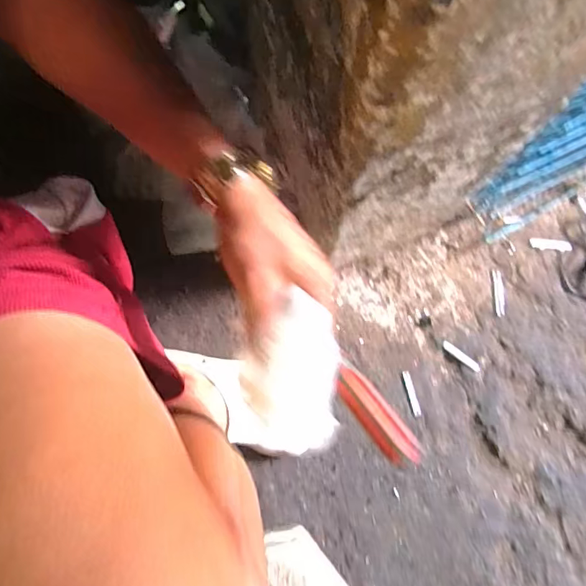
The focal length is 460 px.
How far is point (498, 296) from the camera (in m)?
0.695
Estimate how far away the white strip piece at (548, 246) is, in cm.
71.0
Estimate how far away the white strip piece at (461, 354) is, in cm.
67.5
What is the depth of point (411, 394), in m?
0.674
